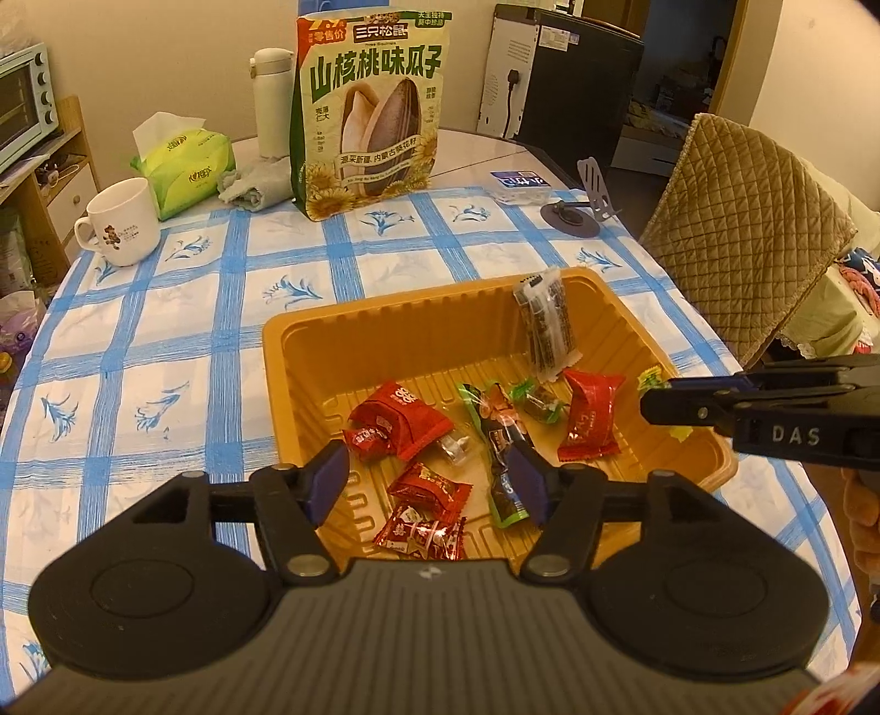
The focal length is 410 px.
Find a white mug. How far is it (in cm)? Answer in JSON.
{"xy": [124, 224], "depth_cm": 34.8}
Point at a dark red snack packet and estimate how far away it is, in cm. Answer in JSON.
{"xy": [392, 408], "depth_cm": 26.6}
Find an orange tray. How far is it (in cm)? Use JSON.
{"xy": [435, 339], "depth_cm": 31.1}
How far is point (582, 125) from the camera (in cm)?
86.0
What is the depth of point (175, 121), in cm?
42.1
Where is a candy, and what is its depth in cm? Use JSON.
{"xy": [411, 534], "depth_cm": 22.9}
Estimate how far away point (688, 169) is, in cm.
71.8
